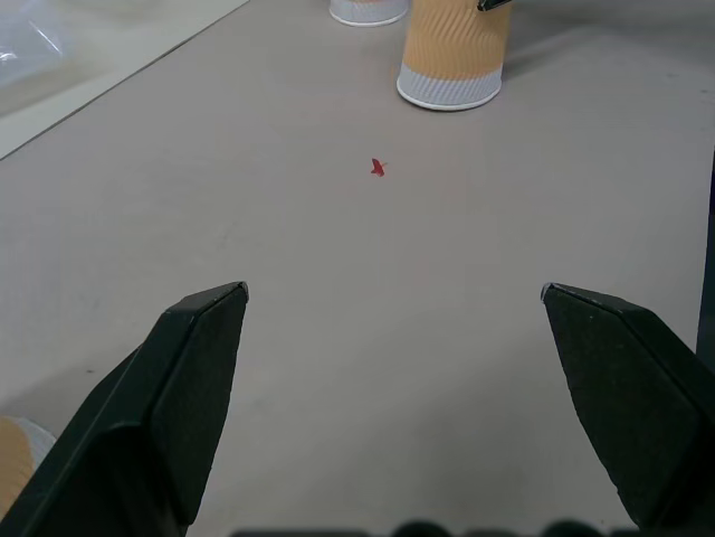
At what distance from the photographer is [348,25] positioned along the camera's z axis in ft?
1.232

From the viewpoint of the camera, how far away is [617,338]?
0.076 m

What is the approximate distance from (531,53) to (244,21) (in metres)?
0.243

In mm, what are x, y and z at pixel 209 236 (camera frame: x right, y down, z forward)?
(-80, -17, 240)

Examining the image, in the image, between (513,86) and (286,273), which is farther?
(513,86)

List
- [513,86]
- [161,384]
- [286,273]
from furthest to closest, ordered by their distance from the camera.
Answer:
[513,86] > [286,273] > [161,384]

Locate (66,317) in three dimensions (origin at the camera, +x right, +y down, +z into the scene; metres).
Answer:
(-0.142, 0.024, 0.214)

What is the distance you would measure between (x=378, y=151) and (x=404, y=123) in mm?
32

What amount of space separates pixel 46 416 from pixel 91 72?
0.278 metres

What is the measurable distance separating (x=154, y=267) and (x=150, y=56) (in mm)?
220

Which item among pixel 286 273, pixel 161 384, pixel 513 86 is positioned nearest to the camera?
pixel 161 384

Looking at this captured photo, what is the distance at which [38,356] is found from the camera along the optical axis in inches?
7.99

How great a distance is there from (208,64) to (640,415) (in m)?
0.371

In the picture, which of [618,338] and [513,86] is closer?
[618,338]

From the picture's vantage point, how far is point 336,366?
191mm

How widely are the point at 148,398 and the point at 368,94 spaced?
0.289 m

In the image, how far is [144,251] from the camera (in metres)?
0.236

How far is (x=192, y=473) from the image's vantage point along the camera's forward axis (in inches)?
2.70

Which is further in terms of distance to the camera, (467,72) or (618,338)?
(467,72)

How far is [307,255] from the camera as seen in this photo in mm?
229

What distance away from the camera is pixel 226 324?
0.087 meters

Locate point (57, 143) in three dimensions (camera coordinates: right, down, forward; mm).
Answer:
(-203, -84, 297)

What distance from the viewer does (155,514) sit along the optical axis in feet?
0.207
